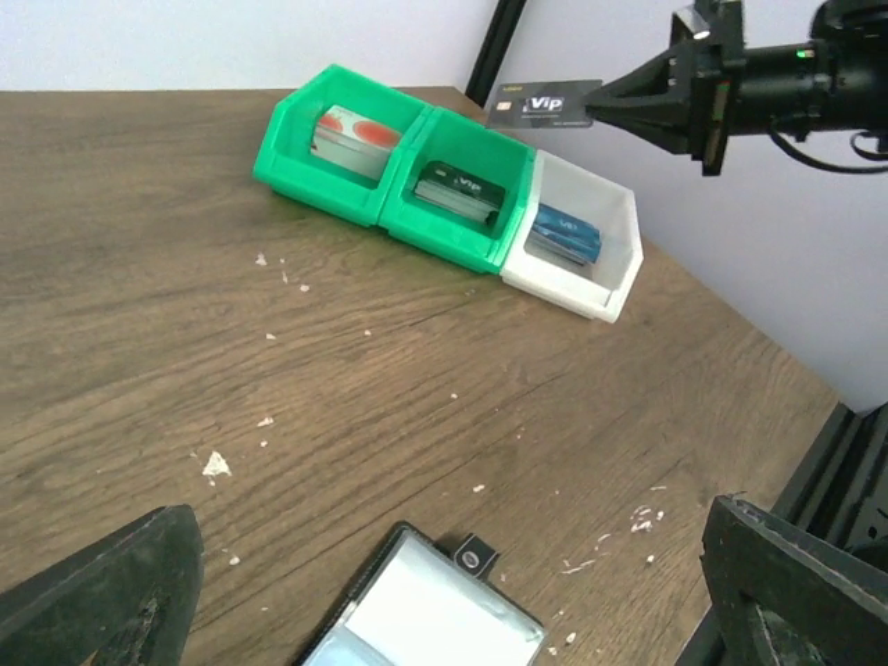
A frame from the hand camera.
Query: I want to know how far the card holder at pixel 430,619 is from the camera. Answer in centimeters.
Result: 29.2 cm.
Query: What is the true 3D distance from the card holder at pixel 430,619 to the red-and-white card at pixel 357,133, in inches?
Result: 18.6 in.
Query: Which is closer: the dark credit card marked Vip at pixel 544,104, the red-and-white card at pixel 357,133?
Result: The dark credit card marked Vip.
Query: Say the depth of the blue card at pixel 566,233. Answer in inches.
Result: 23.8 in.
